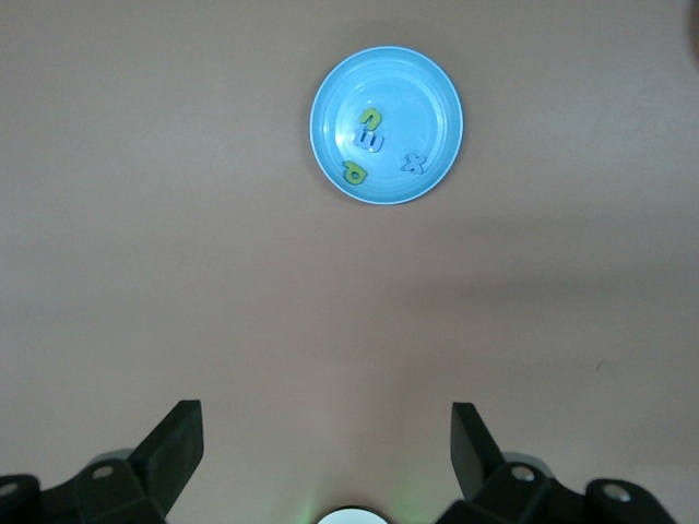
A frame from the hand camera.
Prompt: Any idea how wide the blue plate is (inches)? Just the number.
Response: 7.8

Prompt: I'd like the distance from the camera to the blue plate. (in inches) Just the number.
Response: 22.2

